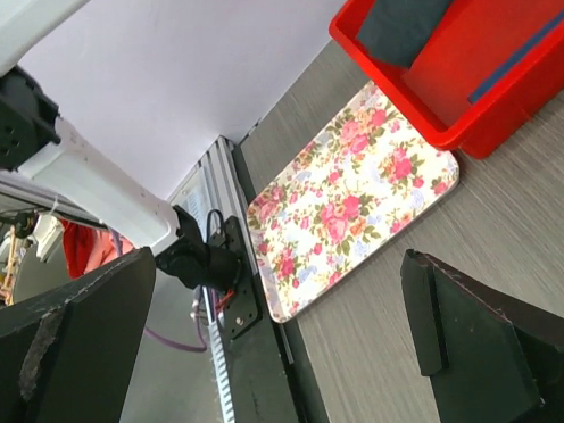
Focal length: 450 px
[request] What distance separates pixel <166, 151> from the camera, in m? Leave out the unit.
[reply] 0.880
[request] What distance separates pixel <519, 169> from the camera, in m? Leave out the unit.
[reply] 0.410
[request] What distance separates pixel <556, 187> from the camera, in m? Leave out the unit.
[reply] 0.379
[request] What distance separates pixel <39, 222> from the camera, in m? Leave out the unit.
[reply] 1.518
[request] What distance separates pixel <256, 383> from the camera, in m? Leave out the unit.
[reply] 0.569
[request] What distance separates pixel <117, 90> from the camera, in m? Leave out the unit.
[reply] 0.764
